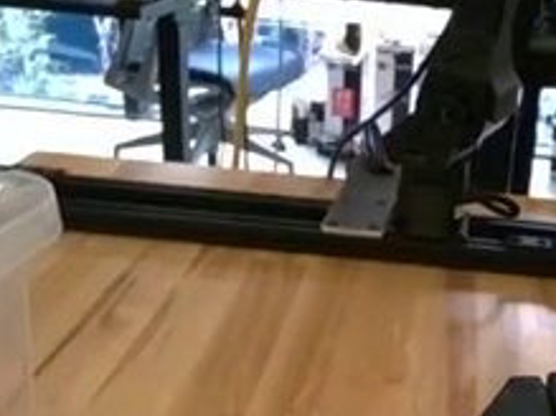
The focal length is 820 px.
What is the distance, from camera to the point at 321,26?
3.52 metres

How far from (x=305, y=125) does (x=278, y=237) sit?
2.85m

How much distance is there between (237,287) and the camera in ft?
2.10

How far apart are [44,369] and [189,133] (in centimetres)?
205.7

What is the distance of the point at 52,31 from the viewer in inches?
144.31

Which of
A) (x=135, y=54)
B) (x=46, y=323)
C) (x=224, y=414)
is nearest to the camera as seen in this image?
(x=224, y=414)

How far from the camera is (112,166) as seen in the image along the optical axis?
0.88m

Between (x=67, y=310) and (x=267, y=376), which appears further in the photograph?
(x=67, y=310)

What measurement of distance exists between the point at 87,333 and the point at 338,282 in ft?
0.61

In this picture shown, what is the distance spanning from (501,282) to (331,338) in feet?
0.54

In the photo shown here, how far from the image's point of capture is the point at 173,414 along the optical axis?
1.614ft

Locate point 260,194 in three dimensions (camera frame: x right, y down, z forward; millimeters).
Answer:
(-12, -12, 764)

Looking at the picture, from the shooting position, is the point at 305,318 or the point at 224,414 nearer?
the point at 224,414

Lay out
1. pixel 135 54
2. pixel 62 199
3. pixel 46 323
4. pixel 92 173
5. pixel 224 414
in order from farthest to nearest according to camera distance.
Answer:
pixel 135 54 > pixel 92 173 > pixel 62 199 > pixel 46 323 > pixel 224 414

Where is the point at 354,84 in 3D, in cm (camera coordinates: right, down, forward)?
(33.1, -51.2, 349.5)

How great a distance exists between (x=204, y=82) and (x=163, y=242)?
209.4 cm

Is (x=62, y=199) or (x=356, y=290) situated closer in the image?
(x=356, y=290)

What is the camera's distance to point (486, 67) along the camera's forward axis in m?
0.59

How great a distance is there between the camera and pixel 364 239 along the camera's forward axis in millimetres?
683

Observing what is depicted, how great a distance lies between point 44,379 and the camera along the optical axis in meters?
0.53

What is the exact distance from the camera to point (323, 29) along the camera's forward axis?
352.2 cm

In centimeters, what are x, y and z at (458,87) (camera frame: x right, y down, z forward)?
(13.5, -9.0, 60.6)

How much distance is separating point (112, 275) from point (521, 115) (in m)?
0.62
